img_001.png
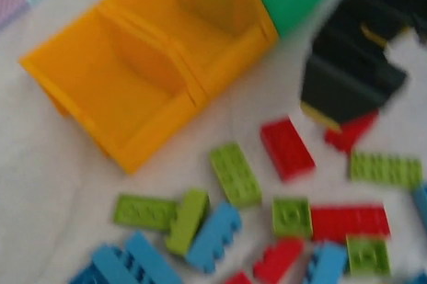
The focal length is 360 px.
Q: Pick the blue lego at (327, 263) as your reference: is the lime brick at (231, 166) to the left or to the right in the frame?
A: left
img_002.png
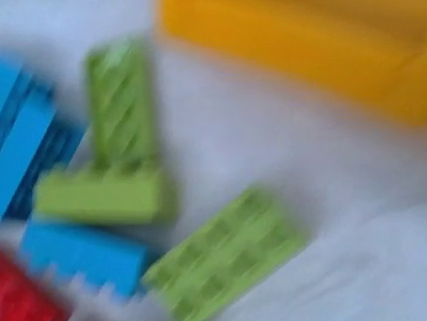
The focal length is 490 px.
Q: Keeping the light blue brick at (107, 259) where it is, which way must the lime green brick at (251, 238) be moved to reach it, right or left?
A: left
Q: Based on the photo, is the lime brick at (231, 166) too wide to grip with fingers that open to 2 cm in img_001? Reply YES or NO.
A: YES
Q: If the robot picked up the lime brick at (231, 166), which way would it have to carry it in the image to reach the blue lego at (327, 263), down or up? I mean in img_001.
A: down
